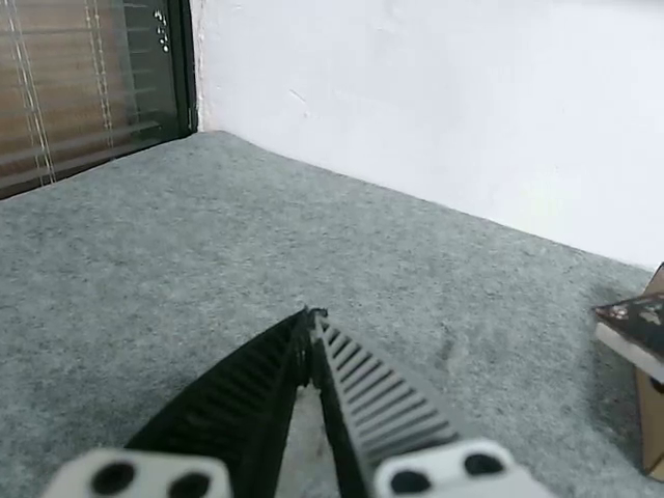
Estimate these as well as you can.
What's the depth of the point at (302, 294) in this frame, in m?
approx. 0.346 m
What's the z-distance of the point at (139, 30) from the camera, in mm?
approx. 516 mm
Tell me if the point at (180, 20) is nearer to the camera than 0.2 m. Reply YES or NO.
NO
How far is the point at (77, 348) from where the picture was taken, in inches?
approx. 11.1 in
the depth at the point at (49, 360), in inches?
approx. 10.8 in
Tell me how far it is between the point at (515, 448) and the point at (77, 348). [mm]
approx. 258 mm
